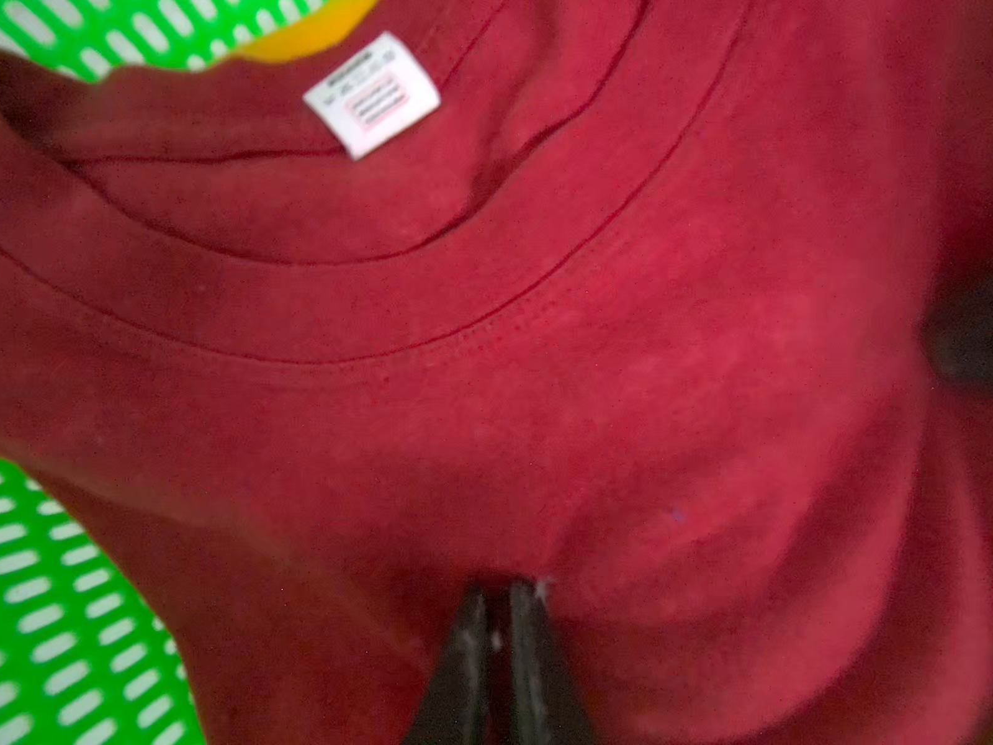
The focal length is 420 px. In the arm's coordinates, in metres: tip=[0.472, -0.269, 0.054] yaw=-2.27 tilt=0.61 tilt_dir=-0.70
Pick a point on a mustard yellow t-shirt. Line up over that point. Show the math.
Mustard yellow t-shirt: at (306, 36)
Where the gripper would land: (503, 604)
Error right in the image ≈ -0.052 m
Error up in the image ≈ 0.133 m
Image right, in the arm's axes = (cos(yaw), sin(yaw)) = (cos(-2.27), sin(-2.27)) = (-0.644, -0.765)
Image up, in the arm's axes = (-sin(yaw), cos(yaw)) = (0.765, -0.644)
Move = error right × image right + error up × image up = -0.052 × (-0.644, -0.765) + 0.133 × (0.765, -0.644) = (0.135, -0.046) m
Target = tip + move = (0.472, -0.269) + (0.135, -0.046) = (0.607, -0.315) m
Distance to move = √(0.135² + (-0.046)²) = 0.143 m
Lined up before the move (within 0.02 m)? 0.143 ≥ 0.02, so no
